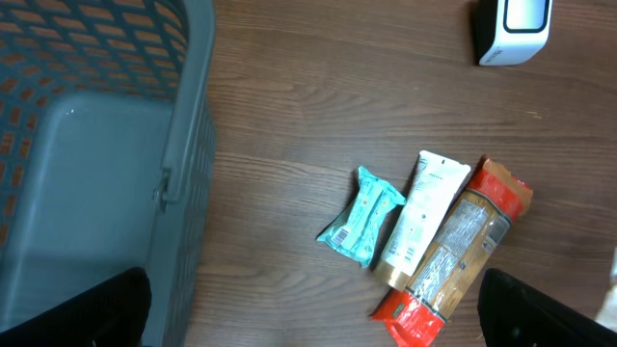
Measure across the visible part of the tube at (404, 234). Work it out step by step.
True size: about 20.6 cm
Opposite edges: (380, 279), (446, 158)
Size in pixels = sqrt((446 - 380)^2 + (279 - 158)^2) = 138 px
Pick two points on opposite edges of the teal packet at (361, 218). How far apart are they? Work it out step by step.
True size: about 12.1 cm
Opposite edges: (341, 253), (385, 180)
Size in pixels = sqrt((385 - 341)^2 + (253 - 180)^2) = 85 px
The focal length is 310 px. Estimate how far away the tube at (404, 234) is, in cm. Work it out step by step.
Distance = focal length * true size / size in pixels = 310 * 20.6 / 138 = 46.3 cm
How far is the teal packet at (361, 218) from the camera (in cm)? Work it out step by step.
Distance = focal length * true size / size in pixels = 310 * 12.1 / 85 = 44.1 cm
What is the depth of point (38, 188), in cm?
41.7
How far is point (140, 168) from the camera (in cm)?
43.6
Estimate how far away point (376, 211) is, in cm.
44.9
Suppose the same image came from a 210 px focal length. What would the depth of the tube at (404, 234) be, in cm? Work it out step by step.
Distance = focal length * true size / size in pixels = 210 * 20.6 / 138 = 31.3 cm
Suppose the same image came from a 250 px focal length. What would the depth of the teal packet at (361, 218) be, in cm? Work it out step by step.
Distance = focal length * true size / size in pixels = 250 * 12.1 / 85 = 35.6 cm
